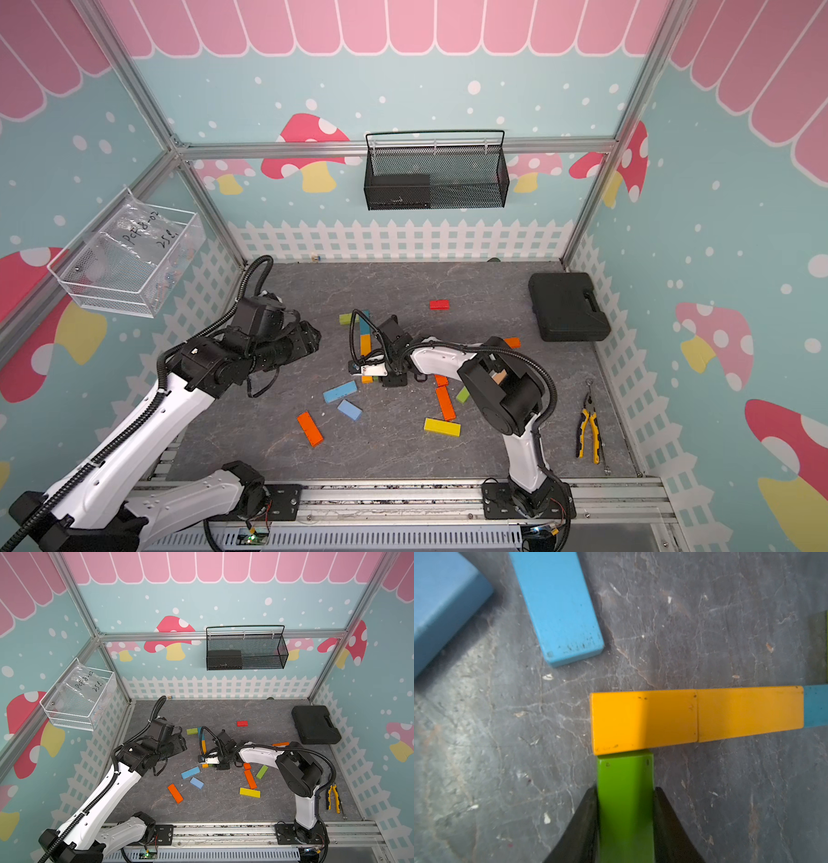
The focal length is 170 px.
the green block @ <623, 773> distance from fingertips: 2.1 centimetres
